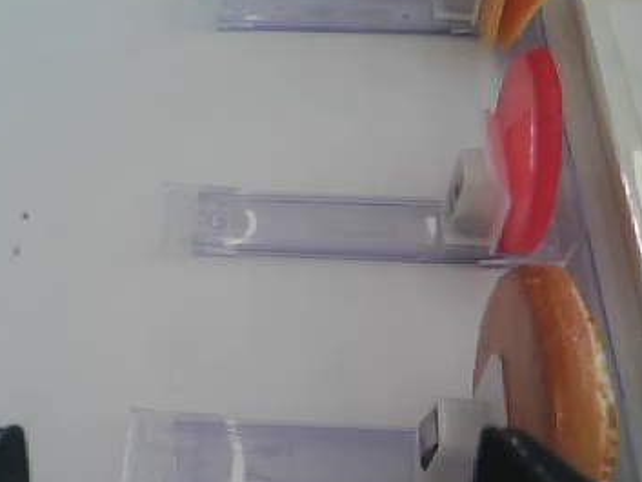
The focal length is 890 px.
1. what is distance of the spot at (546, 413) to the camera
0.253 m
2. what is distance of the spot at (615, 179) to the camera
0.417 m
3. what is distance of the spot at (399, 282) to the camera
0.384 m
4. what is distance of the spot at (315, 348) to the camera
0.361 m
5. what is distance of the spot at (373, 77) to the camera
0.461 m
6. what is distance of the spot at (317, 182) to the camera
0.415 m
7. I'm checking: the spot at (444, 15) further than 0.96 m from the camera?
no
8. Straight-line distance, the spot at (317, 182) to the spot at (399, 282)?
0.065 m
